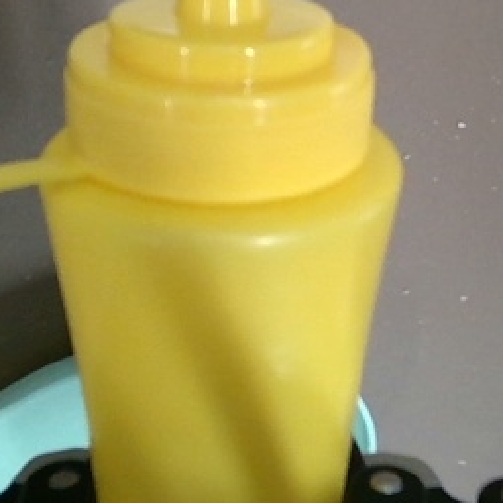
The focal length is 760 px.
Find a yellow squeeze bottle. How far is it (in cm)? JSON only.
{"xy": [221, 221], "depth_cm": 8.1}
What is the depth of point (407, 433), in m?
0.383
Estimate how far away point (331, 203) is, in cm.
8.5
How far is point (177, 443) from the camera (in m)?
0.094
